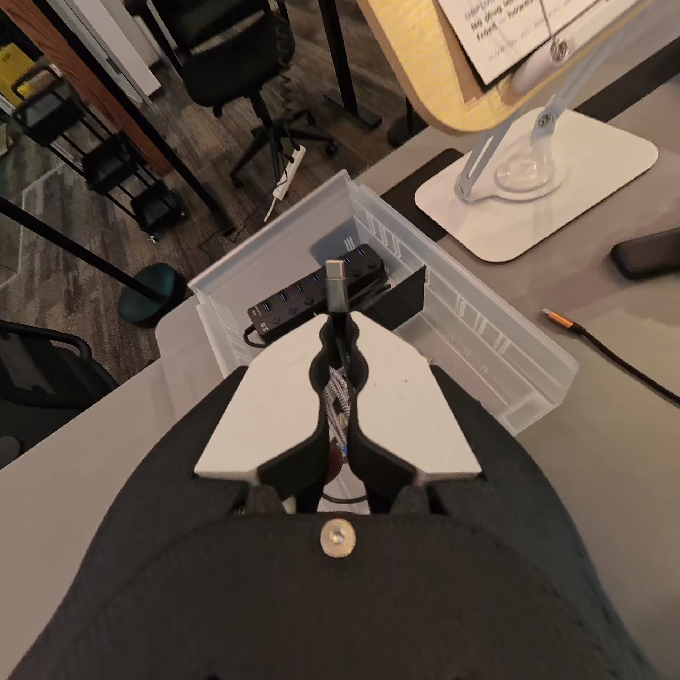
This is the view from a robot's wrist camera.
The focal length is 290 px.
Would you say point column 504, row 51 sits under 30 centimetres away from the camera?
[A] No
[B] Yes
[B]
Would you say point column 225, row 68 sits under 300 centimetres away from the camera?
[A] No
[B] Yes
[B]
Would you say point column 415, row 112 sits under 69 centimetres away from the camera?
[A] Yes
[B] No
[B]
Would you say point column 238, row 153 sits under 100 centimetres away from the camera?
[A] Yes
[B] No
[B]
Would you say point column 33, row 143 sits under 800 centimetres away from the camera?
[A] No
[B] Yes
[B]
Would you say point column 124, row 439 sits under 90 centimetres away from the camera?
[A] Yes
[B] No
[A]
